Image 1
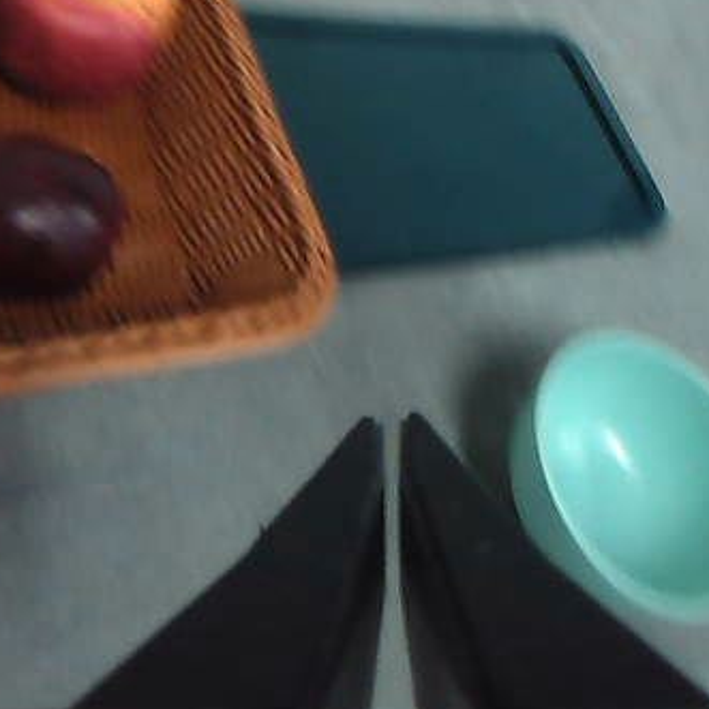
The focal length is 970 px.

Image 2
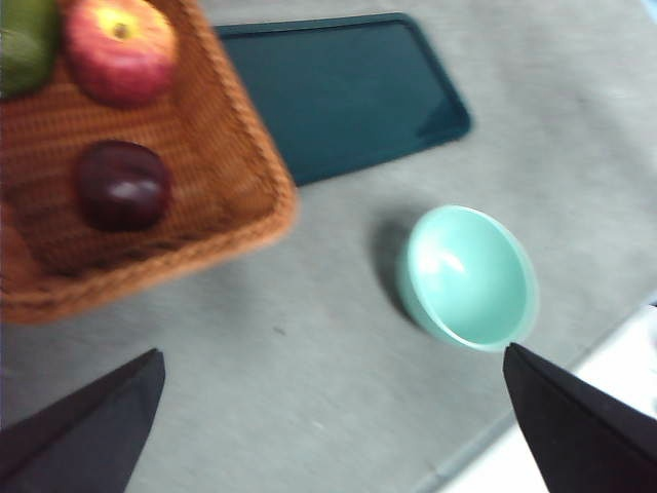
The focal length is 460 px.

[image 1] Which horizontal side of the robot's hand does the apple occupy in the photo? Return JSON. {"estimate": "left"}
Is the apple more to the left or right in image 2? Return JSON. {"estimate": "left"}
